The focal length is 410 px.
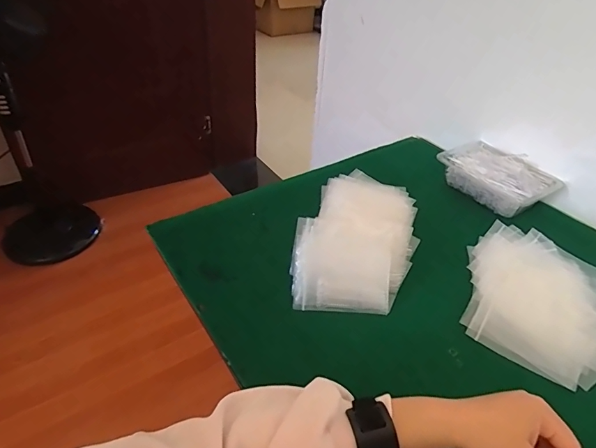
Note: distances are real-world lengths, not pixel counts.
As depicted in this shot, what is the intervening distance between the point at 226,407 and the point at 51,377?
1.102 metres

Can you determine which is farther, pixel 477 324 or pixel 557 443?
pixel 477 324

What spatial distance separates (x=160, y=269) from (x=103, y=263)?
8.72 inches

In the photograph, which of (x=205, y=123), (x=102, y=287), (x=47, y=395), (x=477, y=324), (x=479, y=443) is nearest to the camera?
(x=479, y=443)

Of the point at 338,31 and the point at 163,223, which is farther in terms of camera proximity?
the point at 338,31

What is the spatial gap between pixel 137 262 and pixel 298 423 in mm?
1327

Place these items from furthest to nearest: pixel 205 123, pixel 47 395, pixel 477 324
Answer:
pixel 205 123
pixel 47 395
pixel 477 324

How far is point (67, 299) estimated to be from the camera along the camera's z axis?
1404mm

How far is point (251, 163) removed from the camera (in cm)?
217.9

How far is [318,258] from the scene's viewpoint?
54.3cm

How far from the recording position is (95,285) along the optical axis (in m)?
1.461

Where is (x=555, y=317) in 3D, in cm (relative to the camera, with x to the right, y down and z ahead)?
(31.9, 11.6, 52.6)

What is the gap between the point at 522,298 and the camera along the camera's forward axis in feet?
1.769

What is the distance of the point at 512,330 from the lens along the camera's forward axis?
514 millimetres

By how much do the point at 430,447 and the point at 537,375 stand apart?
0.637 ft

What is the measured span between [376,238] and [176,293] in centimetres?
105.1

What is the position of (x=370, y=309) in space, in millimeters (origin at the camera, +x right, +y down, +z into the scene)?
(92, 108, 533)

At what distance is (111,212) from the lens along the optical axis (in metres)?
1.729

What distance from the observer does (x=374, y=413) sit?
368 millimetres

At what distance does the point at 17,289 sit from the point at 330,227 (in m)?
1.323

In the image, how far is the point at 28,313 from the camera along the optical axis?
1344 mm

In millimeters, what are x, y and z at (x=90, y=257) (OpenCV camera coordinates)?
(-794, 125, 1564)
